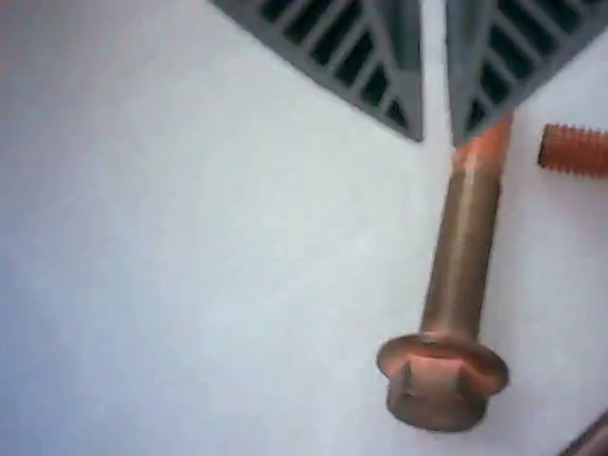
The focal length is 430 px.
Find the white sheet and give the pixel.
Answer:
(190,248)

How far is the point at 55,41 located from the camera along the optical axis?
17.8cm

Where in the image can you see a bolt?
[458,275]

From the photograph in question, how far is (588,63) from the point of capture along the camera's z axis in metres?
0.17
